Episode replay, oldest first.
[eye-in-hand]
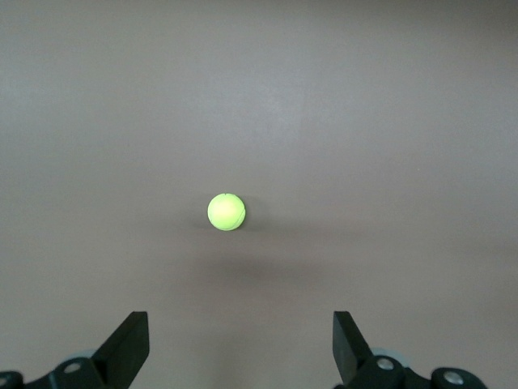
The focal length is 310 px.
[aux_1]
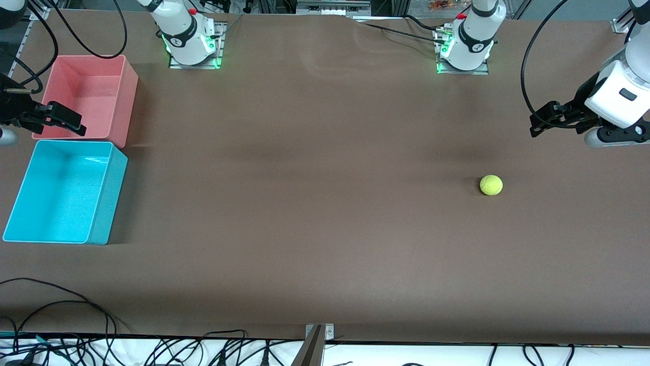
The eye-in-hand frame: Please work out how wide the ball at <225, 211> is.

6.5 cm

